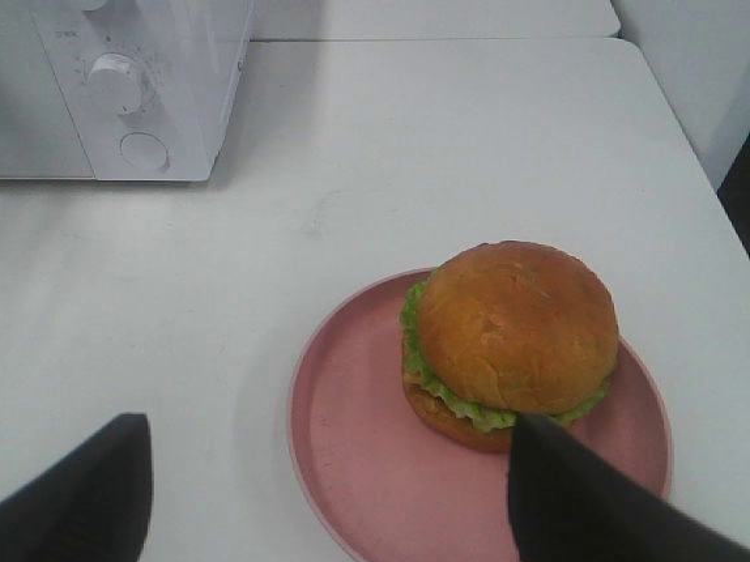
The remaining forward travel before the fingers are even with the burger located at <515, 333> is one hundred seventy-four millimetres.
The sideways correction needed to align the end effector with the pink plate located at <358, 446> is twenty millimetres right.
To line the gripper up with the burger located at <515, 333>, it needs to move eighty-nine millimetres right.
Counting only the direction the gripper points, the pink plate located at <358, 446> is ahead of the jaw tips by two hundred twenty-one millimetres.
